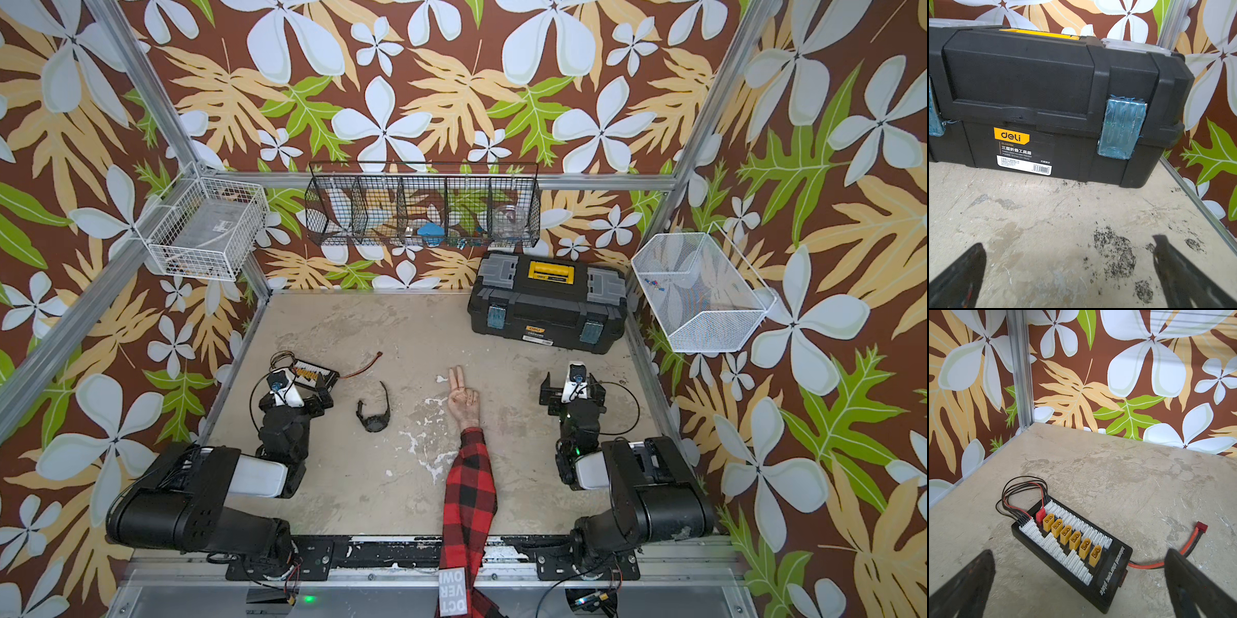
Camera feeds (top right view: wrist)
Give the depth of the black Deli toolbox @ x=1024, y=107 relative to the camera. Give it in centimeters. 21.7 centimeters
Which way is the black Deli toolbox @ x=1024, y=107, left or right of the gripper jaws? left
image from the wrist: is it up or down to get on the black Deli toolbox @ x=1024, y=107 up
